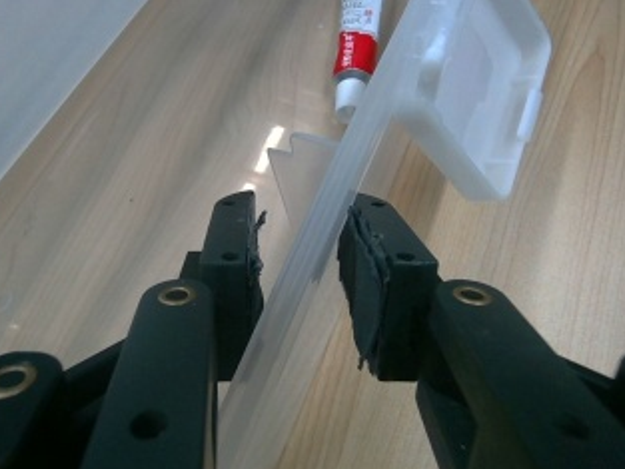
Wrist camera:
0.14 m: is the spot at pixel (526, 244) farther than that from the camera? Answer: Yes.
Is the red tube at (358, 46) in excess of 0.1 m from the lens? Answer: Yes.
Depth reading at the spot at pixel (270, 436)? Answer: About 0.159 m.
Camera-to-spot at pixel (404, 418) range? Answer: Looks like 0.159 m.
